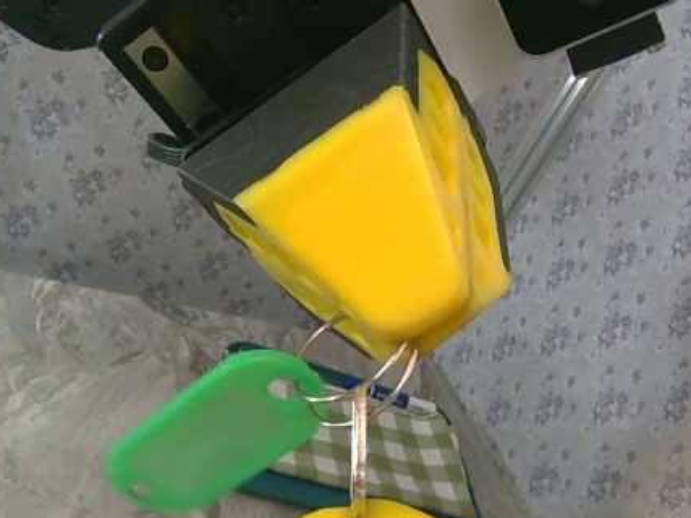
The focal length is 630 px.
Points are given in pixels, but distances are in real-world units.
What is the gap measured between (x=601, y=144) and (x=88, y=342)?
0.655m

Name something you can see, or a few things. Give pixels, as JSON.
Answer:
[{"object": "keyring", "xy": [369, 374]}]

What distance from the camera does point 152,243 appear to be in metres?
0.794

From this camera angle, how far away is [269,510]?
1.873 ft

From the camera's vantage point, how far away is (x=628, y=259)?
735 mm

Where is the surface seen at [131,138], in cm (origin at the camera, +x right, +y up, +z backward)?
(-23.9, 13.4, -71.5)

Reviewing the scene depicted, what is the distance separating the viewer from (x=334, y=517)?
85mm

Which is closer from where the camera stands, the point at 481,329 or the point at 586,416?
the point at 586,416

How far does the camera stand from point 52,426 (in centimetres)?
54.4

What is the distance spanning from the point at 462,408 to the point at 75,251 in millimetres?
556

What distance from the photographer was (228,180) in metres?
0.114

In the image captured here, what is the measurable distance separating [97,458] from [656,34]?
1.733 feet

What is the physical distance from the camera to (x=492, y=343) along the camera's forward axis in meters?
0.890

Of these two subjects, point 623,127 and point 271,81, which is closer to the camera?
point 271,81

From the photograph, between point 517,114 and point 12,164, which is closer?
point 12,164

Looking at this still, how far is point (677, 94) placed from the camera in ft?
2.408

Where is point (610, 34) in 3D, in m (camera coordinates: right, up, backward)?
(0.067, 0.056, -0.162)

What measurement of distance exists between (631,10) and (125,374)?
1.952ft
